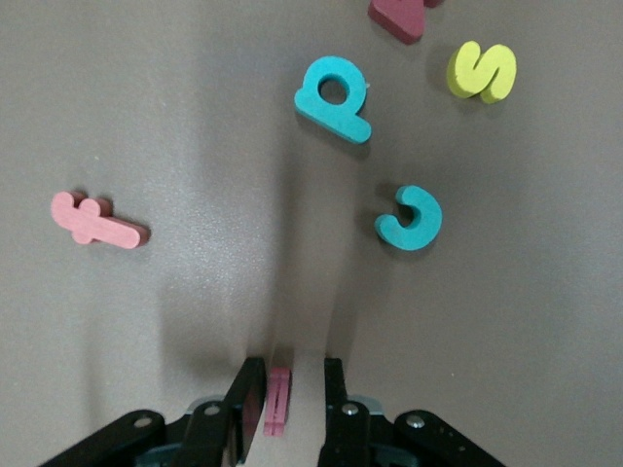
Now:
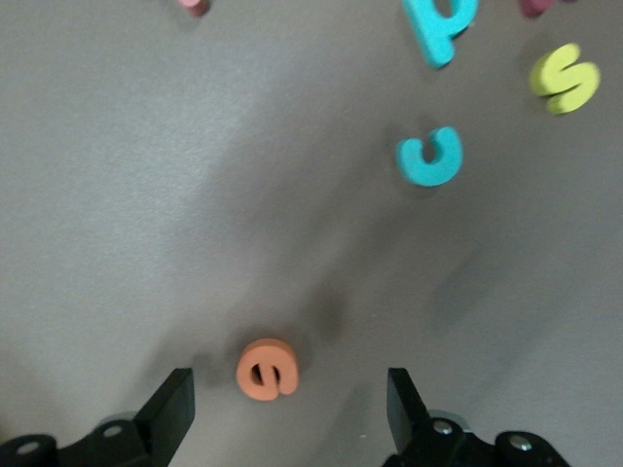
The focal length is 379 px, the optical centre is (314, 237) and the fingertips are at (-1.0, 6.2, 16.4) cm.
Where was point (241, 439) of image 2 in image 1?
out of view
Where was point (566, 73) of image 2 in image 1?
[479, 67]
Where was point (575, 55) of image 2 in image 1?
[478, 48]
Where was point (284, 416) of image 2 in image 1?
out of view
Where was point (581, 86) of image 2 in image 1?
[501, 68]
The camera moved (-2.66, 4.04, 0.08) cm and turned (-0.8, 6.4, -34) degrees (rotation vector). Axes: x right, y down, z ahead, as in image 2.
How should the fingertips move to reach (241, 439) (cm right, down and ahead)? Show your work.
Same point in image 1: out of view, so can't triangulate
Depth: about 16.9 cm
Right of the camera = (x - centre x) * depth / focal length = (241 - 314) * 16.9 / 379 = -3.3 cm
Down from the camera = (y - centre y) * depth / focal length = (439 - 237) * 16.9 / 379 = 9.0 cm
Offset = (right, down, depth) - fingertips = (-3.3, 9.0, 16.9) - (-1.0, 6.2, 16.4) = (-2.3, 2.8, 0.5) cm
Is that point where the fingertips would close? no
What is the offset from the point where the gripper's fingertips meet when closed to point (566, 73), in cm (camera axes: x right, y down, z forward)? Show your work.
Same point in image 1: (479, 67)
Lens distortion: small
Without the rotation = (479, 67) rotated by (0.8, -6.4, 34) degrees = (497, 174)
Shift in y = 174 - 73 = 101 px
Pixels from centre = 174 - 237 = -63 px
Depth = (focal length * move down - pixels from centre * move ahead) / shift = (379 * 4.04 - (-63) * 0.08) / 101 = (1531.16 - (-5.04)) / 101 = 1536.2 / 101 = 15.2 cm
Right of the camera: about 10.2 cm
Down from the camera: about -6.7 cm
Offset = (right, down, depth) - fingertips = (10.2, -6.7, 15.2) - (-1.0, 6.2, 16.4) = (11.2, -12.9, -1.2) cm
Is that point where the fingertips would close? no
